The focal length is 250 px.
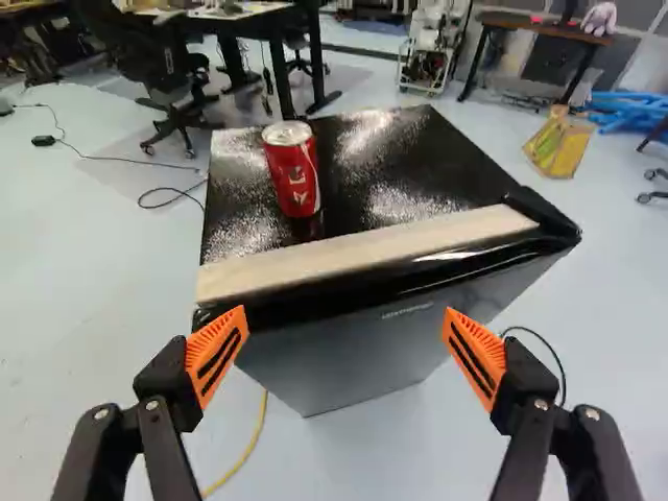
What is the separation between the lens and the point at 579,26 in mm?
2022

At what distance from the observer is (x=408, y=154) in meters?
0.442

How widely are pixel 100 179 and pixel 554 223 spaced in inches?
99.02

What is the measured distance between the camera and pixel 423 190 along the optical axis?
0.383 meters

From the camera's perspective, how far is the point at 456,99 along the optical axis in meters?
2.629

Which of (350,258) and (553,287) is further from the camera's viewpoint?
(553,287)

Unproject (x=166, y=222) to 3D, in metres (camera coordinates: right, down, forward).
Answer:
(-1.056, -0.226, 1.475)

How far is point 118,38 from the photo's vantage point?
4.366ft

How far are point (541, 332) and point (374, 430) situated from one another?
2.725ft

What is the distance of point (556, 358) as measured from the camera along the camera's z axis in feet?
3.307

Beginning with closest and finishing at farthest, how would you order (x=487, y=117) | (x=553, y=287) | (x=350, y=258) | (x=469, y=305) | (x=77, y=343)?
(x=350, y=258)
(x=469, y=305)
(x=77, y=343)
(x=553, y=287)
(x=487, y=117)

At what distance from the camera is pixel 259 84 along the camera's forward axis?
2899 mm

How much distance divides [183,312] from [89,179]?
4.940 ft

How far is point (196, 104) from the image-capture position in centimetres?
230.3

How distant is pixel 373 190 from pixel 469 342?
11.48 inches

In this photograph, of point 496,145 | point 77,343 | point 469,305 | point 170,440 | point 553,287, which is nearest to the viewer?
point 170,440

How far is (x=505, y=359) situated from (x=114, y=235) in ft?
6.286

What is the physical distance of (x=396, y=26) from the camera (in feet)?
15.079

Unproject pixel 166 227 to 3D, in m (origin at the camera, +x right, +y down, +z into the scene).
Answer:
(-1.044, -0.199, 1.459)

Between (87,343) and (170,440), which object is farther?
(87,343)

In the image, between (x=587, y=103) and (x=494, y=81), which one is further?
(x=494, y=81)

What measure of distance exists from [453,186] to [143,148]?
7.793 feet

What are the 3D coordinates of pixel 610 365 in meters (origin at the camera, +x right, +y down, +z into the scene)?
(1.088, 0.430, 0.986)
